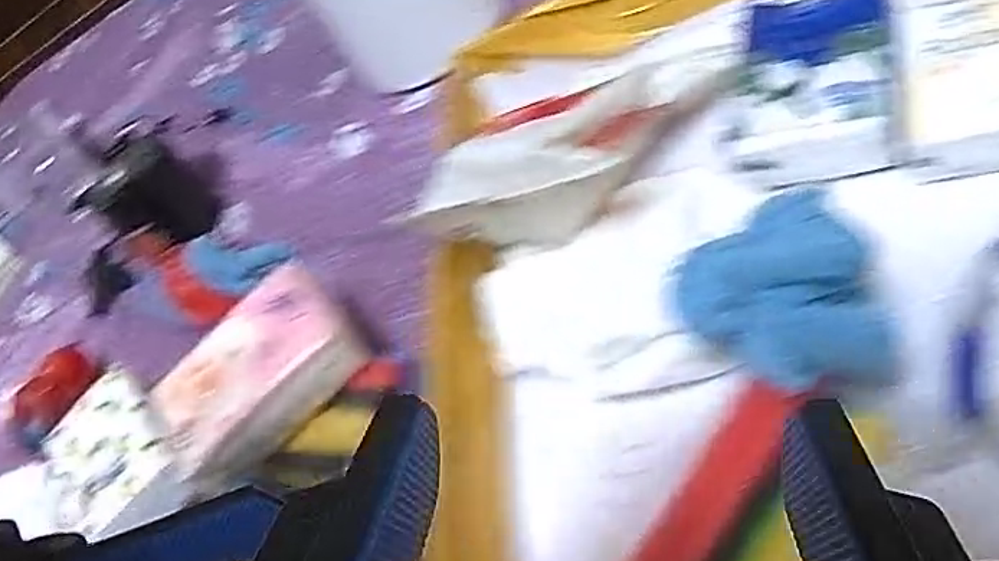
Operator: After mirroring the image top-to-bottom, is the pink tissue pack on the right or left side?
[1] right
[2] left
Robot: [2] left
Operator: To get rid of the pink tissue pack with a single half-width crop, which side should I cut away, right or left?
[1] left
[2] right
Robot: [1] left
